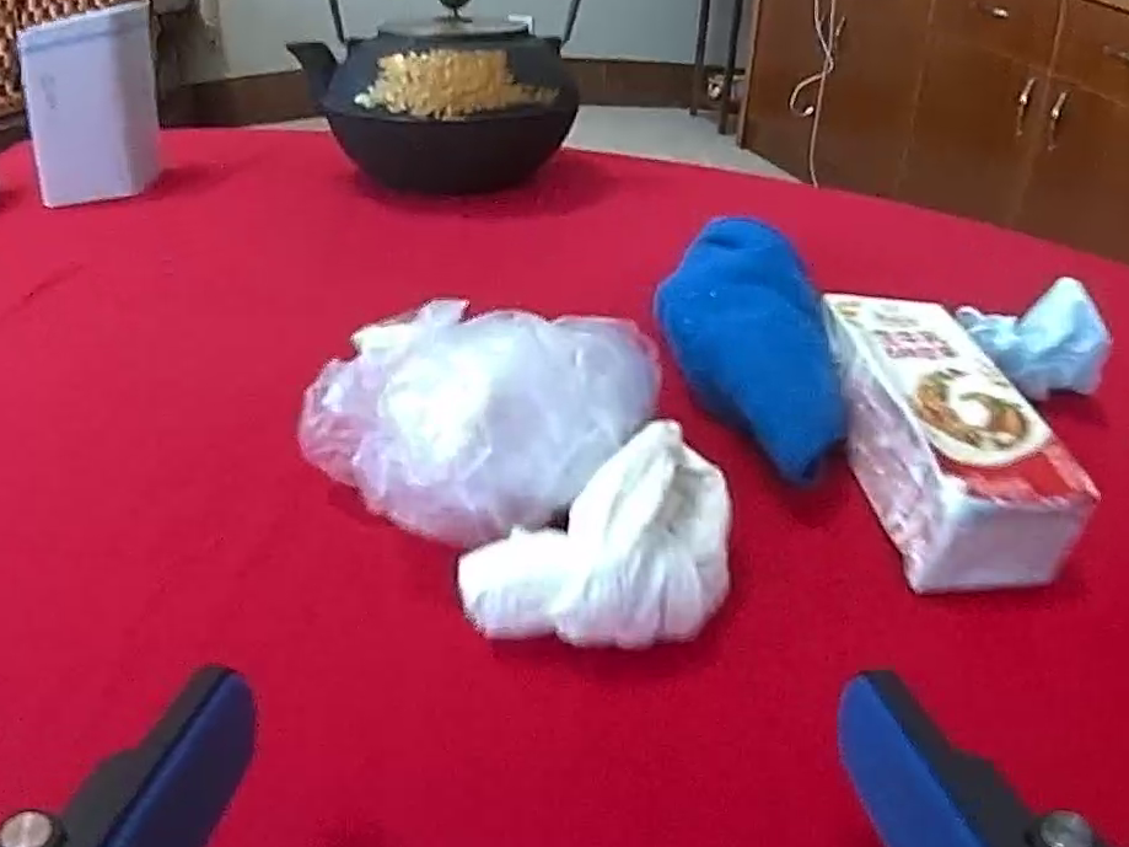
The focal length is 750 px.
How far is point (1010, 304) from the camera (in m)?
0.34
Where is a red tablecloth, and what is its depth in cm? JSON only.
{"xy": [71, 489], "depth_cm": 19.8}
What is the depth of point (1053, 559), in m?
0.18
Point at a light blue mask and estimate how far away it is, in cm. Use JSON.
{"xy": [1048, 336], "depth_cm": 24.3}
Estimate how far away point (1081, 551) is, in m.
0.20
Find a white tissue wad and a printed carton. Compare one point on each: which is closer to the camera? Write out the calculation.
White tissue wad: pixel (606, 551), depth: about 15.1 cm
Printed carton: pixel (956, 453), depth: about 18.0 cm
Comparison: 15.1 < 18.0
Closer: white tissue wad
